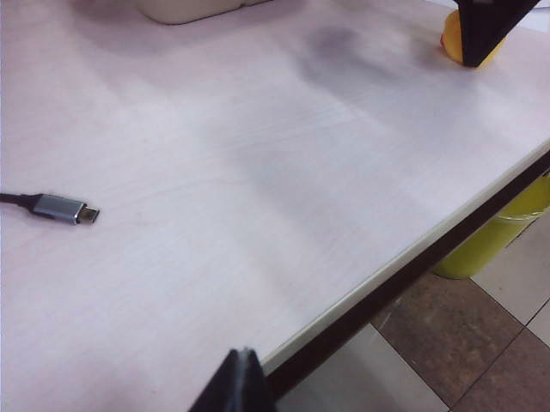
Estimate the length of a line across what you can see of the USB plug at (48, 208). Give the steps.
Actual span ≈ 1.2 cm
Endpoints: (46, 218), (51, 195)
Span in the image = √((51 − 46)² + (218 − 195)²) = 24 px
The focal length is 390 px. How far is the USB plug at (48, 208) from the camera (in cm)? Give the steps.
Distance from the camera = focal length × actual span ÷ span in the image = 390 × 1.2 ÷ 24 = 19.5 cm
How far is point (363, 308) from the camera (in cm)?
19.1
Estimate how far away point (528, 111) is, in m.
0.260
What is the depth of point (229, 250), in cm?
18.3
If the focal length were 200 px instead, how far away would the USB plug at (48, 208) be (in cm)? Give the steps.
Distance from the camera = focal length × actual span ÷ span in the image = 200 × 1.2 ÷ 24 = 10.0 cm
